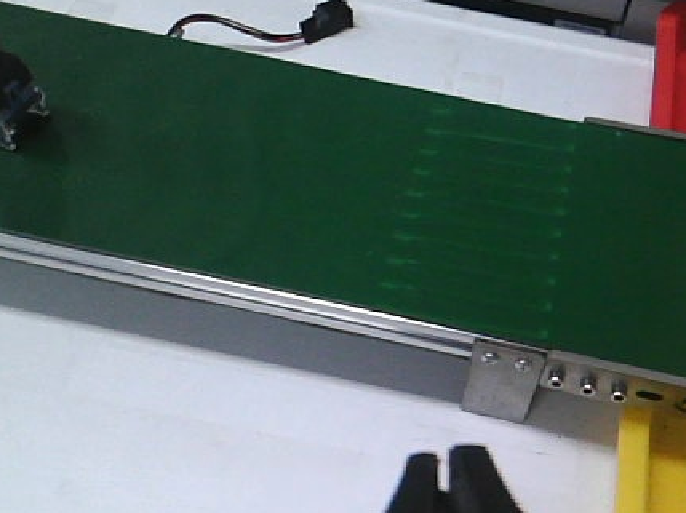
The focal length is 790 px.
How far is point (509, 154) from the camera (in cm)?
41.4
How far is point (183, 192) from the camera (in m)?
0.383
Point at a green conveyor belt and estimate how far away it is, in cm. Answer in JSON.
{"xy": [536, 230], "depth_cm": 38.7}
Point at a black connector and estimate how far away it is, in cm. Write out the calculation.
Position in the image: (330, 18)
Edges: (301, 29), (350, 9)
Apparent span = sqrt((350 - 301)^2 + (29 - 9)^2) = 53 px
True span: about 3.8 cm
Depth = focal length * true span / apparent span = 790 * 3.8 / 53 = 56.6 cm
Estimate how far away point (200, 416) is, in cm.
39.5
